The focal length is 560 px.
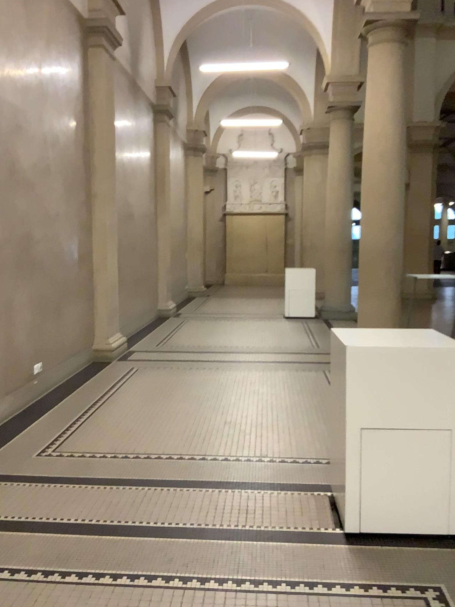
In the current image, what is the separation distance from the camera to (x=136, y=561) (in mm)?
2683

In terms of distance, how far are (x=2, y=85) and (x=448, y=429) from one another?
4245mm

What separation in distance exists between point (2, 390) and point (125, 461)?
1.50 m

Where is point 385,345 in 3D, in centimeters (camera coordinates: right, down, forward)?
(81, 22, 288)

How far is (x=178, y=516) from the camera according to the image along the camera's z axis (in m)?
3.12

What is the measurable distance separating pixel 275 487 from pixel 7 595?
1.62 meters

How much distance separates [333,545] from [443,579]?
0.52 metres

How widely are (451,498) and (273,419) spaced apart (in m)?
1.99

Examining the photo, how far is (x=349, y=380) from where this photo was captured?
2829 millimetres

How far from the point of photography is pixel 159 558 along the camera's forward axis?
8.87ft

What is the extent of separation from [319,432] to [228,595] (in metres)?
2.12

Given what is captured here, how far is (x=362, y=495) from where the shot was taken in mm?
2899

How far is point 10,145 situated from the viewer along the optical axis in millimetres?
4751

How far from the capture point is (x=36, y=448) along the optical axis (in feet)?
13.6

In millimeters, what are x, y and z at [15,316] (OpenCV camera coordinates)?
(-1850, 116, 4912)

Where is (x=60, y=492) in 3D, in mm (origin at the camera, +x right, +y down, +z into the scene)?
(-1008, 1140, 3412)

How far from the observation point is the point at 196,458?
394 centimetres

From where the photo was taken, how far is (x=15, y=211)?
4.86 metres
